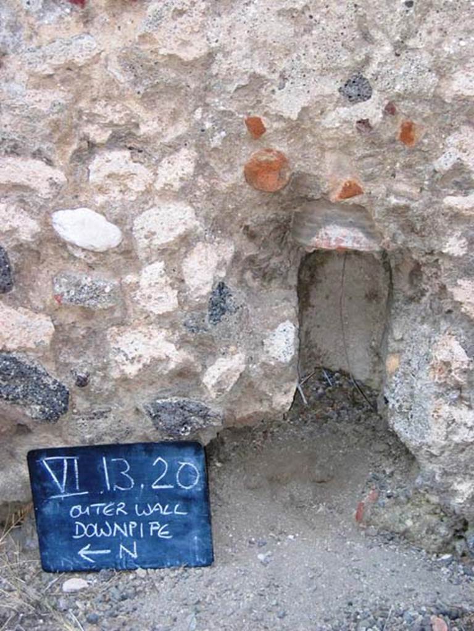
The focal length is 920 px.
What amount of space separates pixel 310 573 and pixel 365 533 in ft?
0.52

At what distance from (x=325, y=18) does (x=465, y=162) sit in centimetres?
34

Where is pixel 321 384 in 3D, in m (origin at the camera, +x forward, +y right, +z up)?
(2.07, 0.19, -0.15)

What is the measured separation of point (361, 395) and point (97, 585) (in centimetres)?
70

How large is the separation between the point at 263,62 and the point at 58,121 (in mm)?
373

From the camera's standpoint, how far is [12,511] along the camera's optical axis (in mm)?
1942

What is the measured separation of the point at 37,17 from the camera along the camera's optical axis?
1577mm

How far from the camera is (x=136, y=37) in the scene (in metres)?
1.58

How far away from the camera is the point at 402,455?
1.94 meters

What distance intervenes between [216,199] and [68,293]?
32cm

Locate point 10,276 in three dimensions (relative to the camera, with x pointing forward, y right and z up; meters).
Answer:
(1.69, -0.42, 0.07)

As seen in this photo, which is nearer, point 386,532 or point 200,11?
point 200,11

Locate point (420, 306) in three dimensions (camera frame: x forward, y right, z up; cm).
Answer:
(177, 35, 2)

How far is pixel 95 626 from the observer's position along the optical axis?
174cm

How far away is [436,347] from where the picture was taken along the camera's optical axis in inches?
67.0

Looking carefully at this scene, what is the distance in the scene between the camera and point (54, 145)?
1.64 meters

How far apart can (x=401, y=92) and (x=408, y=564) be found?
3.02 ft

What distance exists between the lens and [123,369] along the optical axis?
172 cm

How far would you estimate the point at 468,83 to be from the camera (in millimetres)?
1534
